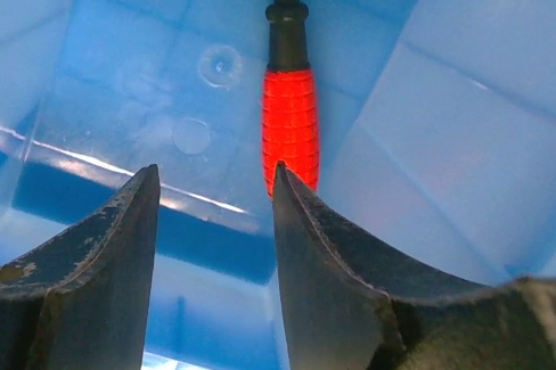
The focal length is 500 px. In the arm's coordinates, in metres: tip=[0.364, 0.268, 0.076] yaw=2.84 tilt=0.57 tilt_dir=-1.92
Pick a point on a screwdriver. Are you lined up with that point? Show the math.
Screwdriver: pixel (291, 124)
Going straight down, the gripper lands at: (209, 119)
Error right in the image ≈ 0.033 m
Error up in the image ≈ 0.001 m
Image right, in the arm's axes = (cos(yaw), sin(yaw)) = (cos(2.84), sin(2.84)) = (-0.955, 0.297)
Image up, in the arm's axes = (-sin(yaw), cos(yaw)) = (-0.297, -0.955)
Move = error right · image right + error up · image up = 0.033 · (-0.955, 0.297) + 0.001 · (-0.297, -0.955) = (-0.032, 0.009) m
New position = tip + move = (0.364, 0.268) + (-0.032, 0.009) = (0.332, 0.277) m
Distance to move = √((-0.032)² + 0.009²) = 0.033 m
Lined up (within 0.02 m)? 0.033 ≥ 0.02, so no
